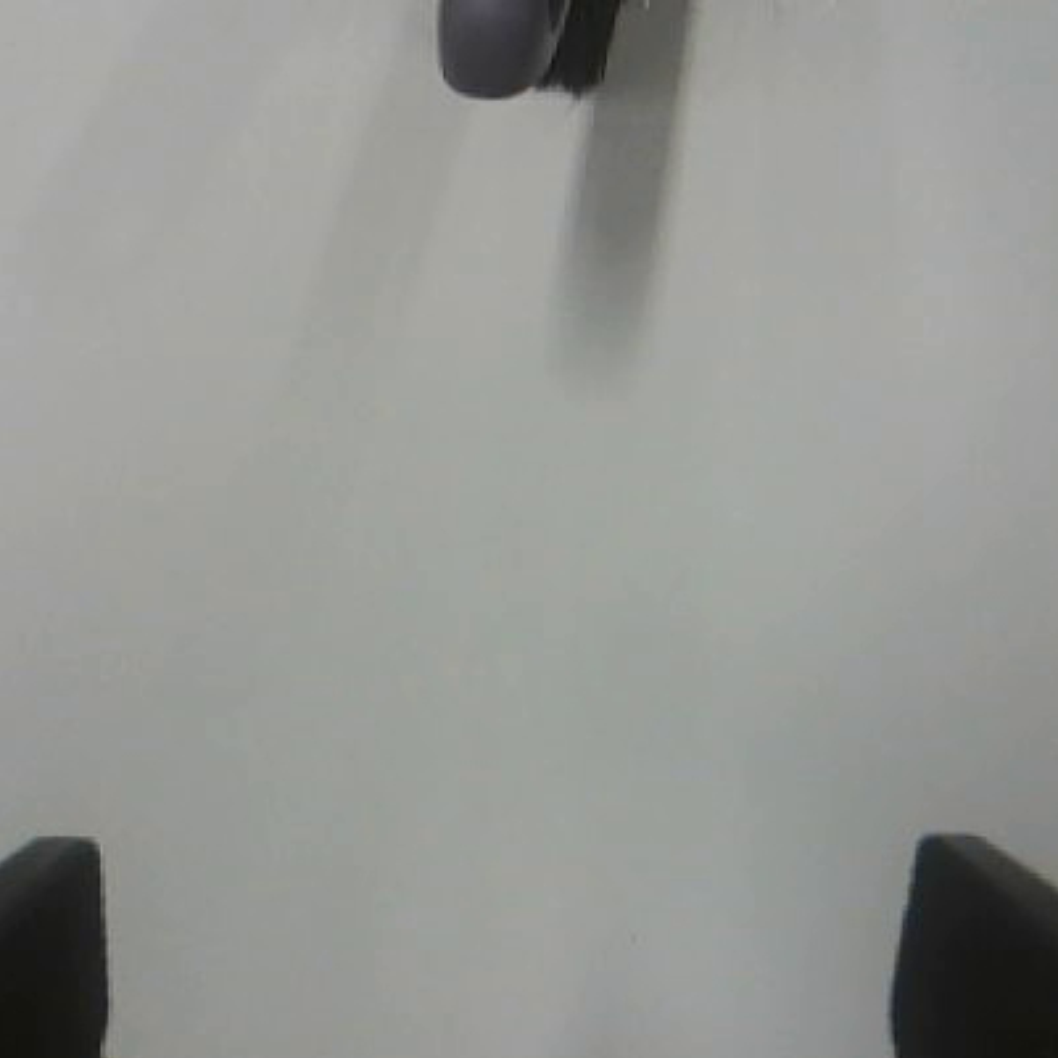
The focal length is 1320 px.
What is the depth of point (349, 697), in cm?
35.4
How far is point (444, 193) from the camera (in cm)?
44.4
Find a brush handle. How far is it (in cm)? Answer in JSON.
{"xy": [497, 46], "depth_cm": 30.2}
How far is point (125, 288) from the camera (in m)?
0.42
